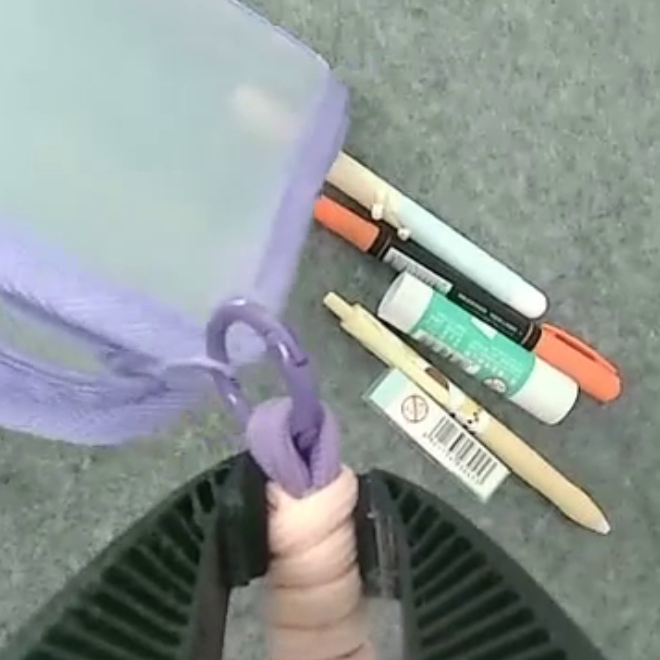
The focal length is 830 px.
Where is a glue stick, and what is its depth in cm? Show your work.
Pixel: (477, 352)
Opposite edges: (386, 291), (572, 409)
Size in pixels = √((572 − 386)² + (409 − 291)²) = 220 px
Real size ≈ 8.4 cm
Depth = focal length × real size / size in pixels = 830 × 8.4 / 220 = 31.7 cm
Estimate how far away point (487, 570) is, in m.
0.104
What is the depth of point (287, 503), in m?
0.117
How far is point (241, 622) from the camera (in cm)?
29.8
